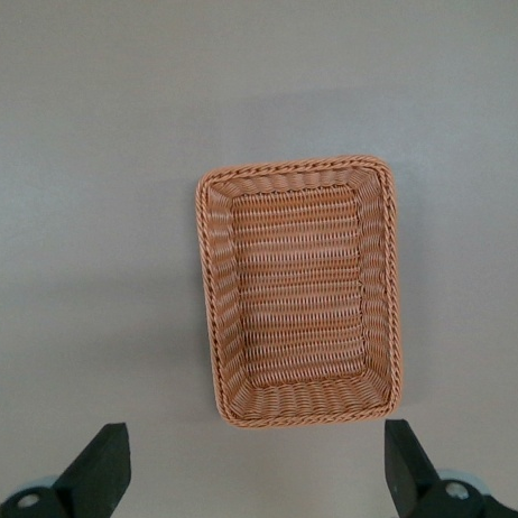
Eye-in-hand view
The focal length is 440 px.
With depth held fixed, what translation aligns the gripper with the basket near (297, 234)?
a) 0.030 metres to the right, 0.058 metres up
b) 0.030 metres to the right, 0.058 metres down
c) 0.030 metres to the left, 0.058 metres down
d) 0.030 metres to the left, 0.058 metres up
a)
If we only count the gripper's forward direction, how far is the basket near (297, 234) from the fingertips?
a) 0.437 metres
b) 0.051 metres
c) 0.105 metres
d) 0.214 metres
a)
